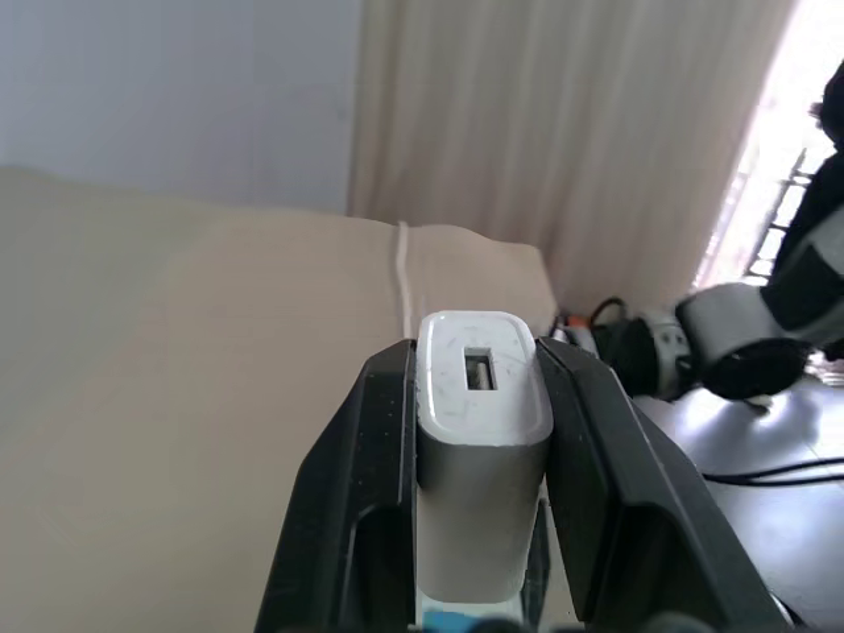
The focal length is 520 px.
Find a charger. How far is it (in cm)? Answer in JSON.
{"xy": [483, 422], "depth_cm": 7.9}
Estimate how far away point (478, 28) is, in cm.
126.4
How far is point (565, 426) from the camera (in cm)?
7.6
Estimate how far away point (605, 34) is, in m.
1.243
